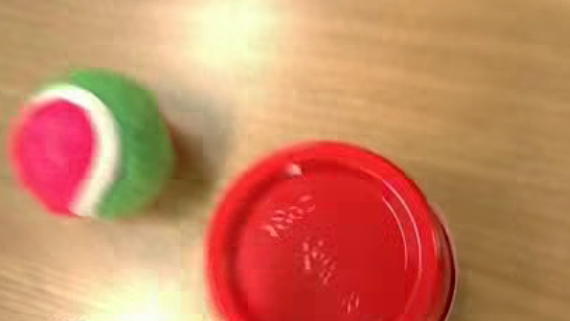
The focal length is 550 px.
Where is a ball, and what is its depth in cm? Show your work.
Location: (90, 143)
Endpoints: (22, 184), (161, 114)
Size in the image = √((161 - 22)² + (184 - 114)²) = 156 px
Real size ≈ 6.2 cm
Distance from the camera = focal length · real size / size in the image = 550 · 6.2 / 156 = 21.9 cm
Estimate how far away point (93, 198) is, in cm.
21.9
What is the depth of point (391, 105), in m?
0.265
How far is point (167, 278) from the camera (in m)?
0.258
